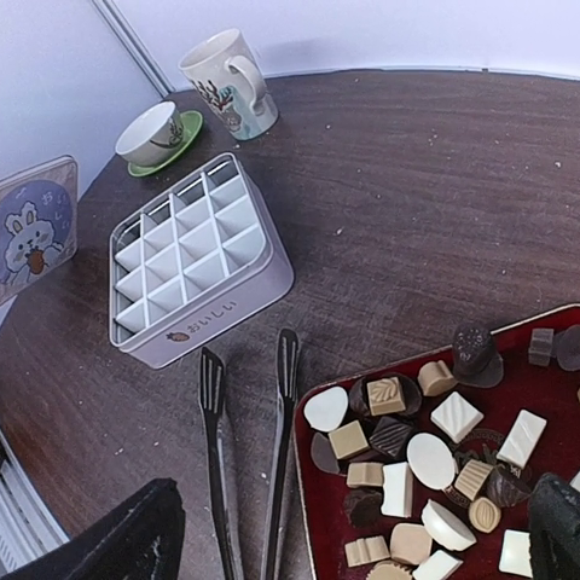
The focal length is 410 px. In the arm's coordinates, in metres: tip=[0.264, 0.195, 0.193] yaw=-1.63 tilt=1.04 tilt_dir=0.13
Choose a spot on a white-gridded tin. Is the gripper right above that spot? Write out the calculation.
White-gridded tin: pixel (198, 259)
Where the gripper would land: (435, 518)
Offset right in the picture ≈ -0.193 m
Offset up in the picture ≈ 0.225 m
Picture right, in the arm's axes = (cos(yaw), sin(yaw)) = (cos(-1.63), sin(-1.63)) = (-0.059, -0.998)
Picture up, in the arm's axes = (-sin(yaw), cos(yaw)) = (0.998, -0.059)
Move = offset right * picture right + offset up * picture up = -0.193 * (-0.059, -0.998) + 0.225 * (0.998, -0.059) = (0.236, 0.179) m
Goal = tip + move = (0.264, 0.195) + (0.236, 0.179) = (0.500, 0.374) m
Distance to move = sqrt(0.236^2 + 0.179^2) = 0.296 m
Lined up (within 0.02 m)? 0.296 >= 0.02, so no
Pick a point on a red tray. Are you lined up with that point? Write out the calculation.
Red tray: pixel (579, 440)
Where the gripper would land: (435, 518)
Offset right in the picture ≈ 0.099 m
Offset up in the picture ≈ 0.038 m
Picture right, in the arm's axes = (cos(yaw), sin(yaw)) = (cos(-1.63), sin(-1.63)) = (-0.059, -0.998)
Picture up, in the arm's axes = (-sin(yaw), cos(yaw)) = (0.998, -0.059)
Move = offset right * picture right + offset up * picture up = 0.099 * (-0.059, -0.998) + 0.038 * (0.998, -0.059) = (0.032, -0.101) m
Goal = tip + move = (0.264, 0.195) + (0.032, -0.101) = (0.296, 0.094) m
Distance to move = sqrt(0.032^2 + (-0.101)^2) = 0.106 m
Lined up (within 0.02 m)? 0.106 >= 0.02, so no
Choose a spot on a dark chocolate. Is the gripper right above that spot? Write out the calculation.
Dark chocolate: pixel (506, 489)
Where the gripper would land: (435, 518)
Offset right in the picture ≈ 0.044 m
Offset up in the picture ≈ 0.012 m
Picture right, in the arm's axes = (cos(yaw), sin(yaw)) = (cos(-1.63), sin(-1.63)) = (-0.059, -0.998)
Picture up, in the arm's axes = (-sin(yaw), cos(yaw)) = (0.998, -0.059)
Move = offset right * picture right + offset up * picture up = 0.044 * (-0.059, -0.998) + 0.012 * (0.998, -0.059) = (0.009, -0.045) m
Goal = tip + move = (0.264, 0.195) + (0.009, -0.045) = (0.273, 0.150) m
Distance to move = sqrt(0.009^2 + (-0.045)^2) = 0.046 m
Lined up (within 0.02 m)? 0.046 >= 0.02, so no
